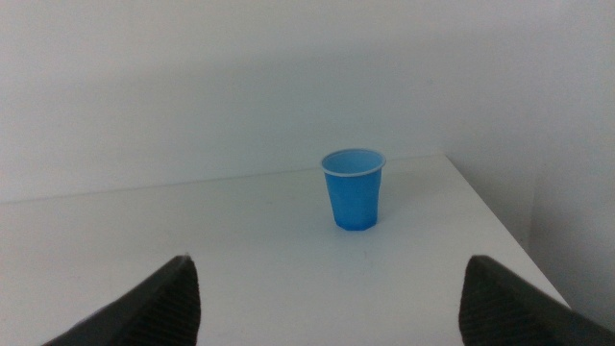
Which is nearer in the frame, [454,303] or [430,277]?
[454,303]

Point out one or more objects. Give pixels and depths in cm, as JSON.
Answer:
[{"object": "cup", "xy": [355, 196], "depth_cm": 45.6}]

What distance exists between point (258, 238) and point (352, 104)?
243 mm

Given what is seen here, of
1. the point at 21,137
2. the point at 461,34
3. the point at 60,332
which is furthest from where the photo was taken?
the point at 21,137

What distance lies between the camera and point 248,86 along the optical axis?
23.67 inches

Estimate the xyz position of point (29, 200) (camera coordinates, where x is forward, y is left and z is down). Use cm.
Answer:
(67.0, 41.7, 3.9)

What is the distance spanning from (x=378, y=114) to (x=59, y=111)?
0.447 metres

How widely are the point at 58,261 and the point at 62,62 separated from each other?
26.5 centimetres

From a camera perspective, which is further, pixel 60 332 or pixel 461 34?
pixel 461 34

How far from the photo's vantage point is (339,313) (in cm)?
36.9

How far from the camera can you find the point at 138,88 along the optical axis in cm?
59.7

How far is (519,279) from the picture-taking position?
0.101 meters

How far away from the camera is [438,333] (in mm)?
338

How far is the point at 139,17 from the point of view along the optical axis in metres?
0.559

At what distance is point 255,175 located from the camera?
2.163ft

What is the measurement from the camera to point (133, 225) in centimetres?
56.2

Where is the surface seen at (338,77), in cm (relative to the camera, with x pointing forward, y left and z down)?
(59.9, -5.2, -13.5)

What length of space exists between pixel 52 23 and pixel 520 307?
63.5 cm
